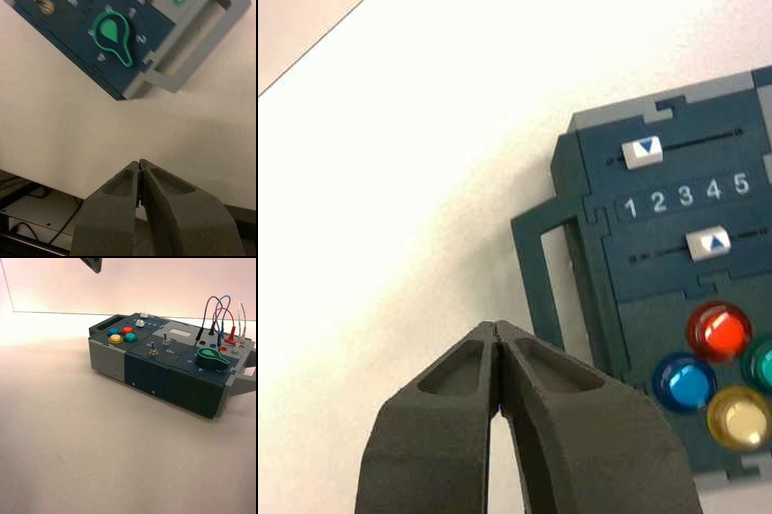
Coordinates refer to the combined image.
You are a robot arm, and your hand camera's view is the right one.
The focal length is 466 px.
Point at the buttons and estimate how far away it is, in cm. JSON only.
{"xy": [721, 331], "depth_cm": 24.7}
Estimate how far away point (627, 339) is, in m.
0.261
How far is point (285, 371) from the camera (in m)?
0.373
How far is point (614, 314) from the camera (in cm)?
26.0
